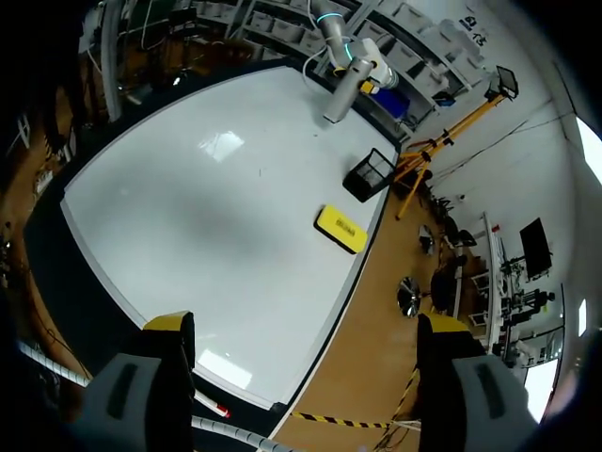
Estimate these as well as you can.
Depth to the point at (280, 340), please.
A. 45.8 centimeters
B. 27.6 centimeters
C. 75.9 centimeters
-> B. 27.6 centimeters
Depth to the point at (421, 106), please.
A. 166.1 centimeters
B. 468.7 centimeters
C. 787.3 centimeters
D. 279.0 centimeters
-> A. 166.1 centimeters
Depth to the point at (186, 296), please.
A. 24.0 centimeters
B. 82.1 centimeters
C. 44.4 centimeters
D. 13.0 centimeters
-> A. 24.0 centimeters
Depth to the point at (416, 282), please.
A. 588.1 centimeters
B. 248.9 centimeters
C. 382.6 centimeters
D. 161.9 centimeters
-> D. 161.9 centimeters
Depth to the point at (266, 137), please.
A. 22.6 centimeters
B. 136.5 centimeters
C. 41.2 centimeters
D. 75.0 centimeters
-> C. 41.2 centimeters
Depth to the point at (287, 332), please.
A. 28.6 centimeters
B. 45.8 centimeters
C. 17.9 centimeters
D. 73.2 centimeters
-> A. 28.6 centimeters
